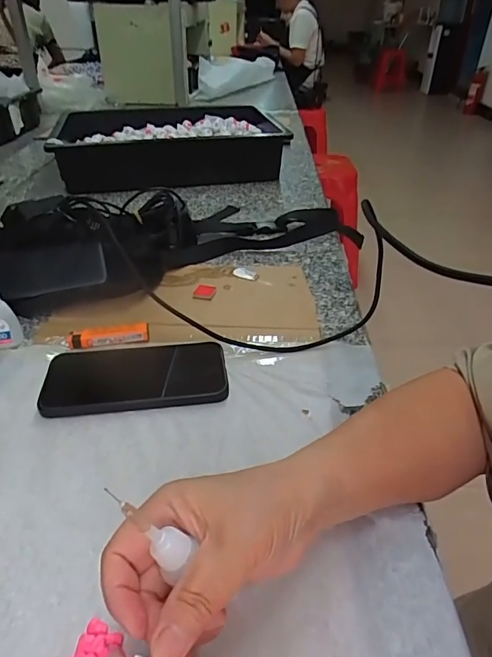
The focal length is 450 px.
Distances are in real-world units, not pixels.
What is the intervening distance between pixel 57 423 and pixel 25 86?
1307mm

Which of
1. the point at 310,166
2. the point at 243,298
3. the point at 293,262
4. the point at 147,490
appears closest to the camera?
the point at 147,490

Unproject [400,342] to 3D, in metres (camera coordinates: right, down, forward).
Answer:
(0.527, 0.047, 1.536)

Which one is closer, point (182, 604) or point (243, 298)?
point (182, 604)

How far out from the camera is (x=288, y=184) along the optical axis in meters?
0.902

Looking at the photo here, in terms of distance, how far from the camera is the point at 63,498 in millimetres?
325

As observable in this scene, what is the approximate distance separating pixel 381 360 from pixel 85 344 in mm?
1262

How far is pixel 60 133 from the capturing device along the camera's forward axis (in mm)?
1013

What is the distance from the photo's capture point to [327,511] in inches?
10.18

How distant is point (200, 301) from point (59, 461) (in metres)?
0.253

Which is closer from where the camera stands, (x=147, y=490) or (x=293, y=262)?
(x=147, y=490)

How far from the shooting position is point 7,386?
418 mm

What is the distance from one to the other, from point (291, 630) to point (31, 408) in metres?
0.271

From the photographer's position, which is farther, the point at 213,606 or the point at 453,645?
the point at 453,645

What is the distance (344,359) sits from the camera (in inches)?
18.01

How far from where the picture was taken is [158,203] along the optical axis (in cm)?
60.6

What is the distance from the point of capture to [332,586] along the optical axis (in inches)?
10.82

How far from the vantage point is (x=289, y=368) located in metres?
0.438

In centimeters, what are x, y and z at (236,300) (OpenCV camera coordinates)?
(-1.1, -3.4, 54.2)

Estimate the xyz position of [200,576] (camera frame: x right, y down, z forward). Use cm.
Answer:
(-2.0, 11.1, 20.1)

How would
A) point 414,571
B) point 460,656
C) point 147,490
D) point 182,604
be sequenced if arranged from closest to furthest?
point 182,604 < point 460,656 < point 414,571 < point 147,490

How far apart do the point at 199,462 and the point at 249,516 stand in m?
0.136

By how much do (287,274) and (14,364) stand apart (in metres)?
0.340
